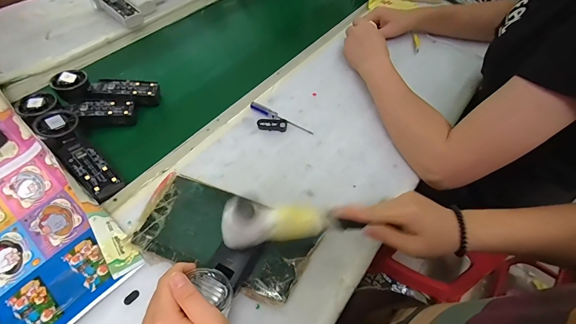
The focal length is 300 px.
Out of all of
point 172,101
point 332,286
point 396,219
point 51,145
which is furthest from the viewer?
point 172,101

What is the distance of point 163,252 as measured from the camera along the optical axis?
0.362 meters

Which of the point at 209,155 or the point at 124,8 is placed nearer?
the point at 209,155

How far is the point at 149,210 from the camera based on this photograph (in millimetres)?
396

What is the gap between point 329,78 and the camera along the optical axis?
1.917 ft

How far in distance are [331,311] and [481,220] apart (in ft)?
0.666

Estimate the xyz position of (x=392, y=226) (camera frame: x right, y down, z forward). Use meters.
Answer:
(0.116, 0.072, 0.329)

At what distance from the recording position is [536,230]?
1.034 feet

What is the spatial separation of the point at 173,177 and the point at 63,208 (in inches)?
6.30

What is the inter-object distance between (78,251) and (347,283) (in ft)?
1.127

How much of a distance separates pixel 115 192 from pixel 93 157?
0.066m

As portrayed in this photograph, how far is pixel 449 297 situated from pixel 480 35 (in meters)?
0.836

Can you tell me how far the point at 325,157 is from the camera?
0.476 m

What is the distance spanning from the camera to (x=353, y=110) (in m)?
0.534

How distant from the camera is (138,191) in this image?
0.440 meters

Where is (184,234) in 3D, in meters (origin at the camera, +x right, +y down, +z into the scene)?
(-0.132, 0.093, 0.377)

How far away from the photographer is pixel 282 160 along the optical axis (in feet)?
1.552

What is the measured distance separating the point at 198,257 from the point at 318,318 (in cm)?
16.0

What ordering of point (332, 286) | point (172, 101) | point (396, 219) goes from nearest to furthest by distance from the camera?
1. point (396, 219)
2. point (332, 286)
3. point (172, 101)

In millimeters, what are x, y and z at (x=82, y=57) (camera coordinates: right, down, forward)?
(-430, -219, 618)

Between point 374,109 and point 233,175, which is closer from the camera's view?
point 233,175

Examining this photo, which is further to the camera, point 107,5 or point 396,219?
point 107,5

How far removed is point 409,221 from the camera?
0.325 metres
